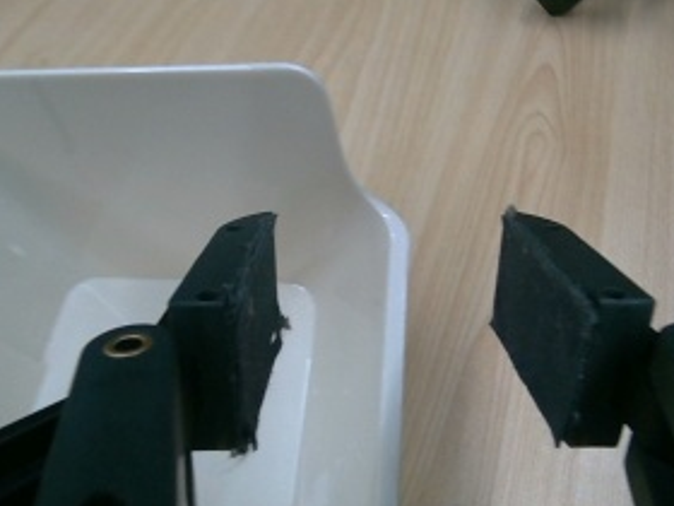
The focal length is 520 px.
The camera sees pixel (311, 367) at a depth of 0.217 m.
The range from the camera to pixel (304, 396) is 0.212 m.
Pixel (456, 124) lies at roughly 0.273 m from the camera.
